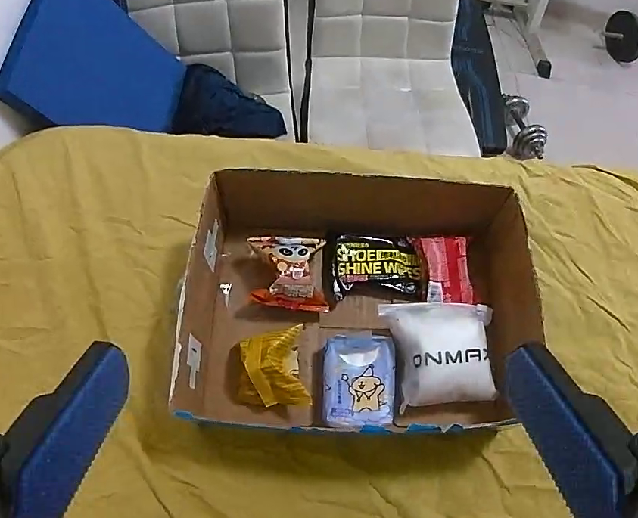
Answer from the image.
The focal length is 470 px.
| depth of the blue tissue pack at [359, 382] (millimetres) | 464 |
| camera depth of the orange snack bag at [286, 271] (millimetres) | 480 |
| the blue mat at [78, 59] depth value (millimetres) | 679 |
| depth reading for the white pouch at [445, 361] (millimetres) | 438 |
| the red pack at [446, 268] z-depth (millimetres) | 511 |
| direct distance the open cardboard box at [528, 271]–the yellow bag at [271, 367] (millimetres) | 274 |
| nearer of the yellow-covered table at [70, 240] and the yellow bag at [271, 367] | yellow bag |
